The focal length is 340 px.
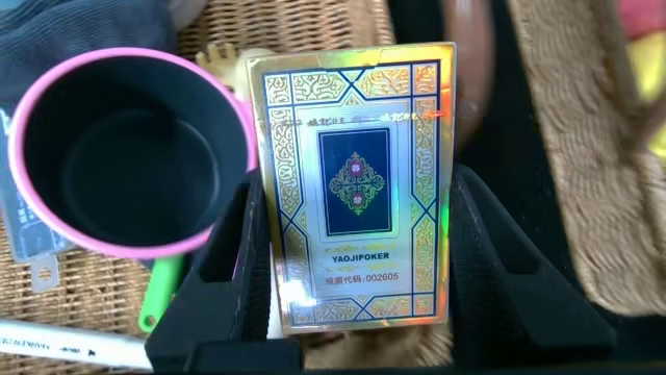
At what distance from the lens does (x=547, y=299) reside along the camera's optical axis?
6.9cm

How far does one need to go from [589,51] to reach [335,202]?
0.182 metres

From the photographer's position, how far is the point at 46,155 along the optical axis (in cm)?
13.9

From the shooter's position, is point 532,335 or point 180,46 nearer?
point 532,335

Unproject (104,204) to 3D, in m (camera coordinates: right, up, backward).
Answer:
(-0.108, -0.009, -0.162)

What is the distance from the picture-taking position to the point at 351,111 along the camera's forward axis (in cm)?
9.3

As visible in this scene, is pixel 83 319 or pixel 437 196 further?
pixel 83 319

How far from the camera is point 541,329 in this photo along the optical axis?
0.207ft

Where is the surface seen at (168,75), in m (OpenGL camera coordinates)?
(-0.075, 0.053, -0.159)

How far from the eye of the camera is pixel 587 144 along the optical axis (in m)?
0.192

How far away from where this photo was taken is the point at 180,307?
0.071 metres

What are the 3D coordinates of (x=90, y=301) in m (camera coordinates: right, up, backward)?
(-0.151, -0.074, -0.212)

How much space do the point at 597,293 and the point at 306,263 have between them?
19.5cm

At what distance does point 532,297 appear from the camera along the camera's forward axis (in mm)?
70

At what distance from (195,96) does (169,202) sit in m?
0.059

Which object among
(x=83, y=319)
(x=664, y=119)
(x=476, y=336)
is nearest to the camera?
(x=476, y=336)

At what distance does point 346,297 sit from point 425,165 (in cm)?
5.0

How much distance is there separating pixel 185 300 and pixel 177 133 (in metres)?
0.140

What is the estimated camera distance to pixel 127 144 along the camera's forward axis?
0.178 metres

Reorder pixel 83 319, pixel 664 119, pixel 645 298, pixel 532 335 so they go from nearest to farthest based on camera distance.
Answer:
pixel 532 335
pixel 664 119
pixel 645 298
pixel 83 319

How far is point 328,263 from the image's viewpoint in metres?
0.109

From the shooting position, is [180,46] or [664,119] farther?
[180,46]

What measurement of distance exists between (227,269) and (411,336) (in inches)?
4.20
